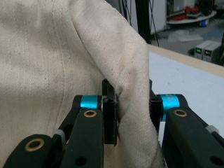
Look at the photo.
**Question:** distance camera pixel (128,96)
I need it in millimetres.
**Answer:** 90

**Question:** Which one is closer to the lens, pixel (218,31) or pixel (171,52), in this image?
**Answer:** pixel (171,52)

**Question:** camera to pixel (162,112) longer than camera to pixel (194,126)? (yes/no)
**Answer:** yes

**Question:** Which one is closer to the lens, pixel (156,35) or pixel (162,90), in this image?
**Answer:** pixel (162,90)

